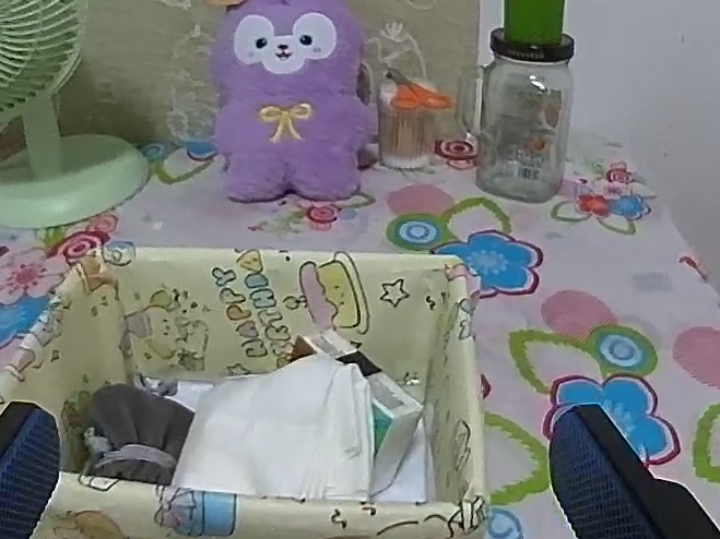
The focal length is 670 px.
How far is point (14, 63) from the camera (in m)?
0.465
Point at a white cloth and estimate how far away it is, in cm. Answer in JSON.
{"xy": [293, 433], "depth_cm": 26.9}
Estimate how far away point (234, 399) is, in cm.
29.0
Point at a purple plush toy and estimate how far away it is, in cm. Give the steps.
Position in the image: (293, 123)
Edge pixels: (219, 88), (356, 79)
Span in the image = √((356 − 219)² + (88 − 79)²) = 137 px
Actual span ≈ 12.1 cm
Distance = focal length × actual span ÷ span in the image = 670 × 12.1 ÷ 137 = 59.2 cm
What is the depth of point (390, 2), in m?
0.629
